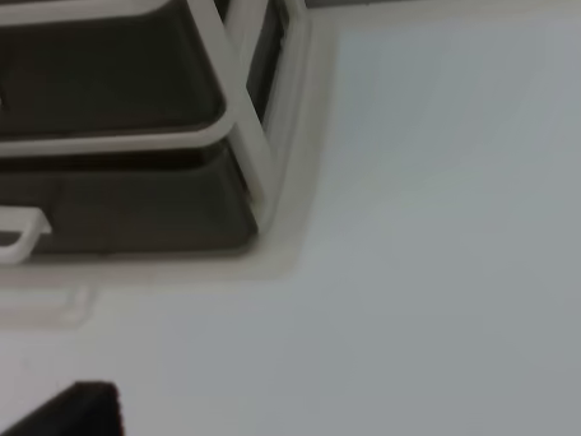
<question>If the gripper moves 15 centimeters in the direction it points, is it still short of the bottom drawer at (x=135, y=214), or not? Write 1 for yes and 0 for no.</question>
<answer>1</answer>
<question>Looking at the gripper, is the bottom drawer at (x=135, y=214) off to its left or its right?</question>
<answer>Going by the photo, left.</answer>
